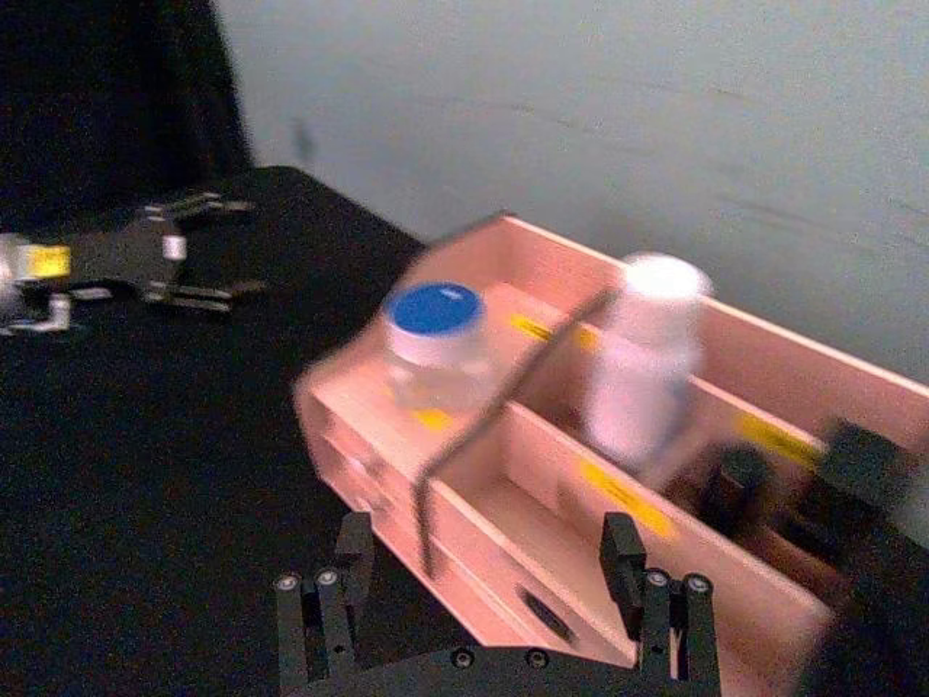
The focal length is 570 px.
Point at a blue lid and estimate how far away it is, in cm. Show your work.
Location: (430, 308)
Endpoints: (389, 313), (482, 304)
Size in the image = √((482 − 389)² + (313 − 304)²) = 93 px
Real size ≈ 5.0 cm
Distance = focal length × real size ÷ size in the image = 570 × 5.0 ÷ 93 = 30.6 cm
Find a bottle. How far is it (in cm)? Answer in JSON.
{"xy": [649, 355], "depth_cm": 24.0}
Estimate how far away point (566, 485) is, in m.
0.294
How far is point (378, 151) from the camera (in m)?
0.672
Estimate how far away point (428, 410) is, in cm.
33.1
